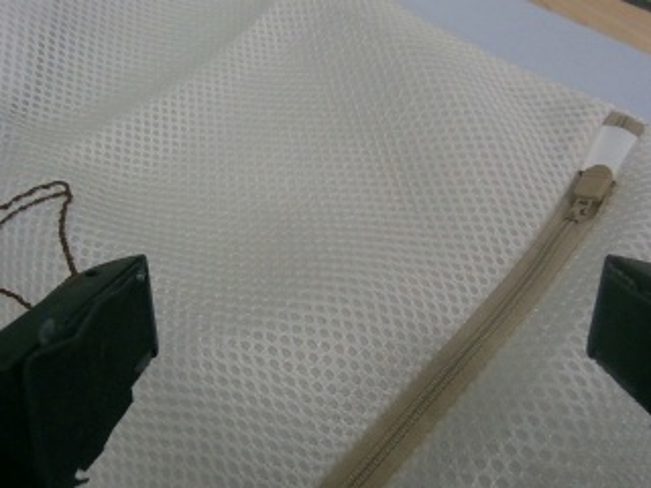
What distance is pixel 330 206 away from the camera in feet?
0.541

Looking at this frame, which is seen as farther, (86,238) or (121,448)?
(86,238)

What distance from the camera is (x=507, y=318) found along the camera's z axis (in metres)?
0.140

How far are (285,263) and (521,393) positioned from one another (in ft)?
0.277

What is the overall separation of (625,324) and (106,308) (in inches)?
3.58

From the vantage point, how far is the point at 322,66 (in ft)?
0.650

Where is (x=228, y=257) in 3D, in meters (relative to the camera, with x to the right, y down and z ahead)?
(-0.034, 0.005, 0.156)

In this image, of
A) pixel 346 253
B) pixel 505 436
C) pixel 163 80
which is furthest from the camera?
pixel 163 80

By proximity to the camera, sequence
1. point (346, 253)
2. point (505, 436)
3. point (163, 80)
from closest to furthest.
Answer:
point (505, 436) < point (346, 253) < point (163, 80)

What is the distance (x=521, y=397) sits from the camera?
0.127 metres

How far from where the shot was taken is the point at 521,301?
5.59 inches

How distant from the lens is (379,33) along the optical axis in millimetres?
203

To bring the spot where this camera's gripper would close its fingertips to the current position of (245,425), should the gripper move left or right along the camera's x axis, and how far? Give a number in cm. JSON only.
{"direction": "left", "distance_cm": 3.4}

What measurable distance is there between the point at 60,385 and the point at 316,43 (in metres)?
0.184

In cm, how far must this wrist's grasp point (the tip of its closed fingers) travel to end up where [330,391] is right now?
4.4

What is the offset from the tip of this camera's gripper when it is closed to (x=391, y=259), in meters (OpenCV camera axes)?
(0.012, -0.001, 0.040)

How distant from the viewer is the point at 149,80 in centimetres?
19.8

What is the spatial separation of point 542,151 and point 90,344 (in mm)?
165

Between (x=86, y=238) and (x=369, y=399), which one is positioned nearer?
(x=369, y=399)

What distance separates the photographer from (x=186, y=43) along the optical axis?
8.19 inches

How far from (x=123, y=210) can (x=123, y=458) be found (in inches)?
3.36

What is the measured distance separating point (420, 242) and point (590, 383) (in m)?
0.067

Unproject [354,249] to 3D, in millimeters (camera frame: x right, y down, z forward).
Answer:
(10, 2, 156)

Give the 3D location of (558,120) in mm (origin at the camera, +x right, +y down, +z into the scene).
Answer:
(94, -50, 176)

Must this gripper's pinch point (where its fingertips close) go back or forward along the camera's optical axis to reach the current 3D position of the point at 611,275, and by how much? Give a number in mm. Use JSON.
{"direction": "back", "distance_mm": 31}

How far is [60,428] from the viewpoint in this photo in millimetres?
62
